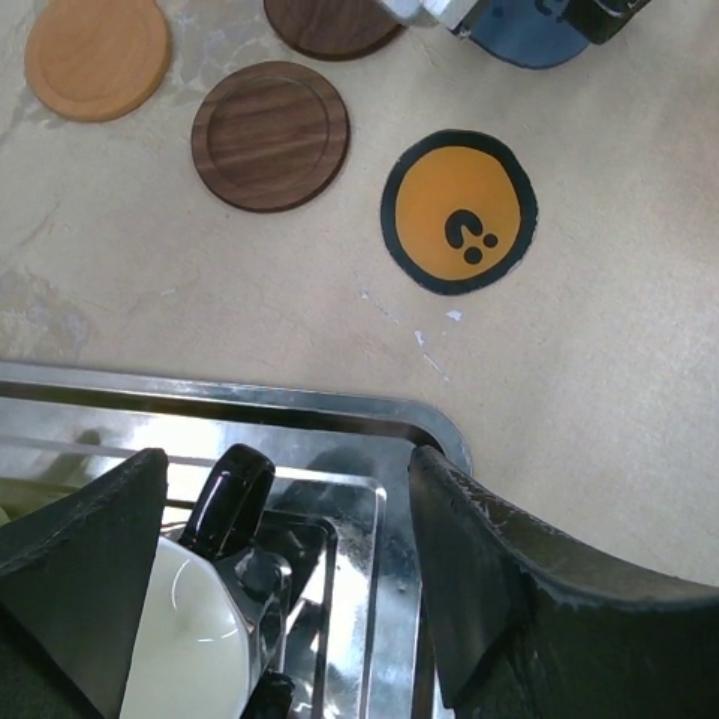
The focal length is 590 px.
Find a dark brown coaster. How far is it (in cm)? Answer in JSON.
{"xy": [322, 29], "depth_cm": 33.2}
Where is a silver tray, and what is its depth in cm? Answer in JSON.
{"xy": [57, 426], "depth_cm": 32.1}
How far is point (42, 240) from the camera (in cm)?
33.9
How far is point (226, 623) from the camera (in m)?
0.188
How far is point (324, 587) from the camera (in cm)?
29.4
